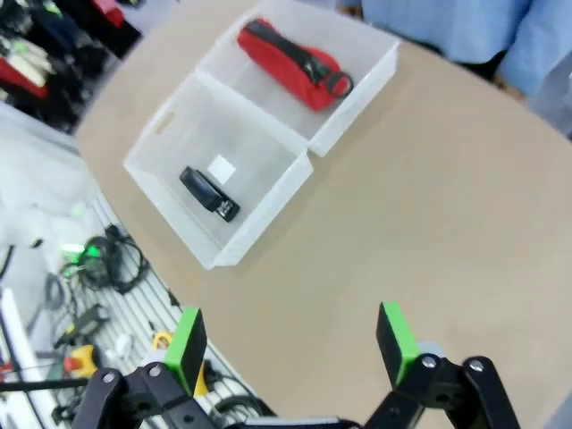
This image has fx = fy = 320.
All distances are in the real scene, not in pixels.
- need distance the spot at pixel (206, 370) to the spot at pixel (504, 410)
- 0.632 m
- Measure how far the spot at pixel (414, 130) and the spot at pixel (310, 352) are from each other.
- 0.352 m
- What is the distance between the camera and the spot at pixel (295, 165)?
- 0.418 m
- From where the camera sits, does the spot at pixel (504, 410) lie nearer than the spot at pixel (414, 130)?
- Yes
- Which sits in front relative to the camera, the spot at pixel (206, 370) or the spot at pixel (346, 406)?
- The spot at pixel (346, 406)
- Is the spot at pixel (310, 352) nearer than 0.17 m to the camera or not?
- No
